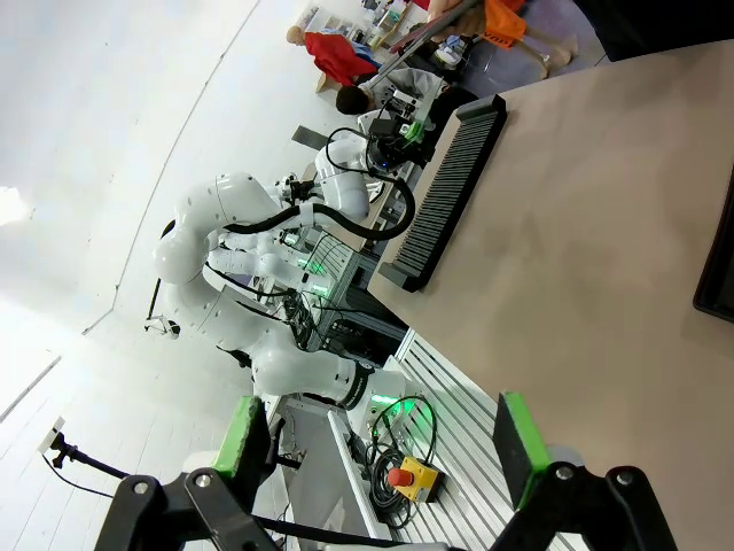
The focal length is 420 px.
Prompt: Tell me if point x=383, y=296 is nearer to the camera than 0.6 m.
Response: no

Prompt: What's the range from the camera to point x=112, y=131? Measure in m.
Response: 4.31 m

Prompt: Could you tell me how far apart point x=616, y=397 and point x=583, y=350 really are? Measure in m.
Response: 0.08 m

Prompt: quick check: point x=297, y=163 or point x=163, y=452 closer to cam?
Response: point x=163, y=452

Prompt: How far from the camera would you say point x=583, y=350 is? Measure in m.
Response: 0.44 m

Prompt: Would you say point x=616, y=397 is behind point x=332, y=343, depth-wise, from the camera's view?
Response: no

